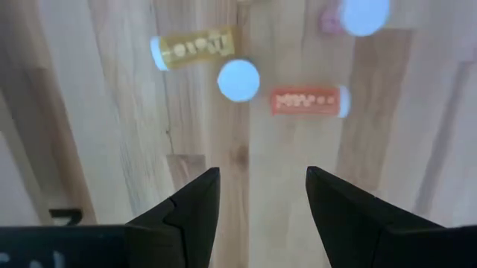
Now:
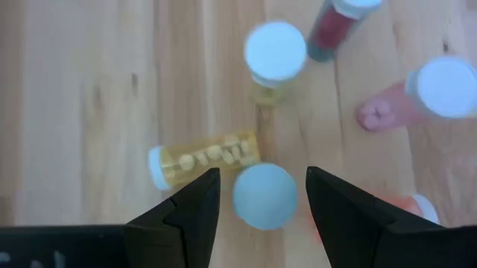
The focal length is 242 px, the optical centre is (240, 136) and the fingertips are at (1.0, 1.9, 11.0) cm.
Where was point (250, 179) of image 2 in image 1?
[230, 73]
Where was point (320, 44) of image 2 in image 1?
out of view
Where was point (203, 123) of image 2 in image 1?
[191, 18]
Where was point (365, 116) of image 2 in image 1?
[322, 21]
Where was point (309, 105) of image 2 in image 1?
[280, 6]
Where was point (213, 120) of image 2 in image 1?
[200, 15]
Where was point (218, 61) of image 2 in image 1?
out of view
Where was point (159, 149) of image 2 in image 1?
[158, 39]
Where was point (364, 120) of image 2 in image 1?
[321, 24]
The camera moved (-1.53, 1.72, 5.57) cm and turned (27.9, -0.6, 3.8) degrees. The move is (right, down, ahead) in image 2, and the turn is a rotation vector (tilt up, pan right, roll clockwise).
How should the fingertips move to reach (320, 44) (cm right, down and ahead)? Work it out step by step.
Match in image 1: out of view, so can't triangulate
Depth ≈ 14.6 cm
Right of the camera = (x - centre x) · depth / focal length = (320 - 240) · 14.6 / 242 = 4.8 cm
Down from the camera = (y - centre y) · depth / focal length = (44 - 136) · 14.6 / 242 = -5.6 cm
From the fingertips = (right, down, depth) - fingertips = (4.8, -5.6, 14.6) - (1.0, 1.9, 11.0) = (3.8, -7.5, 3.6) cm
Between the fingers? no
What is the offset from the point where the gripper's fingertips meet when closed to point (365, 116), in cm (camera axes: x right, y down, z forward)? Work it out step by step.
Match in image 1: (322, 21)
Lens distortion: small
With the camera's turn undone = (322, 21) rotated by (-27.9, 0.6, -3.8) degrees = (313, 142)
Disparity in x = 313 - 365 = -52 px
Pixels from centre = 313 - 240 = 73 px
Depth = (focal length · move right - pixels from centre · move ahead) / disparity = (242 · (-1.53) - 73 · 5.57) / (-52) = (-370.26 - 406.61) / (-52) = -776.87 / (-52) = 14.9 cm
Right of the camera = (x - centre x) · depth / focal length = (365 - 240) · 14.9 / 242 = 7.7 cm
Down from the camera = (y - centre y) · depth / focal length = (116 - 136) · 14.9 / 242 = -1.2 cm
From the fingertips = (right, down, depth) - fingertips = (7.7, -1.2, 14.9) - (1.0, 1.9, 11.0) = (6.7, -3.1, 3.9) cm
Between the fingers? no
